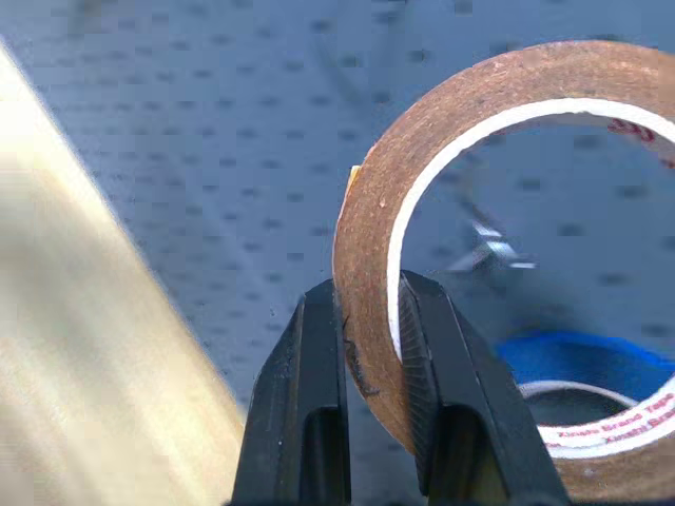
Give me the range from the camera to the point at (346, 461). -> About 6.5 cm.
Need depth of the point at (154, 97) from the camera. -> About 25.1 cm.
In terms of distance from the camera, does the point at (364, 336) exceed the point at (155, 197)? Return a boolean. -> False
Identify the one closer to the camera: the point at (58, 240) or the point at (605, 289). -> The point at (605, 289).
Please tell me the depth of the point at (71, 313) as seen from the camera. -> About 27.8 cm.
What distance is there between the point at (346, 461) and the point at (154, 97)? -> About 25.2 cm.
